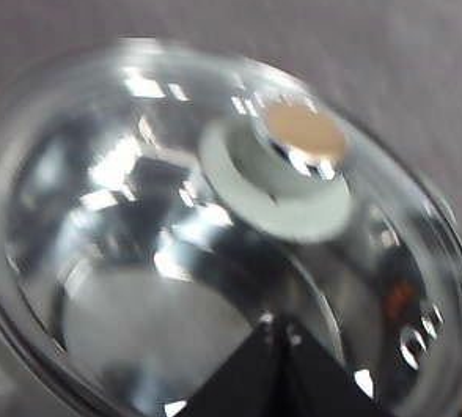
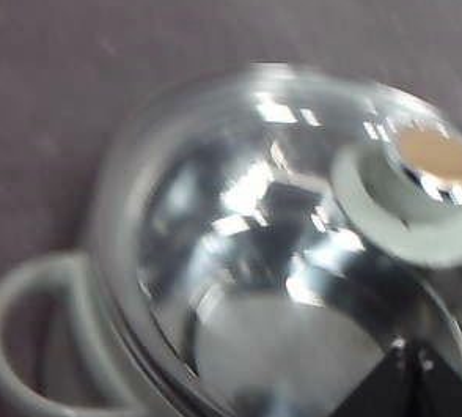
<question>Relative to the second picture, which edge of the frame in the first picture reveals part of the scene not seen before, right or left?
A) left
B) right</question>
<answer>B</answer>
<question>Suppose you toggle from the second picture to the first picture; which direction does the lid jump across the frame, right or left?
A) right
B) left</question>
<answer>B</answer>
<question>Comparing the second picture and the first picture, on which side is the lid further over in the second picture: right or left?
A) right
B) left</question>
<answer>A</answer>
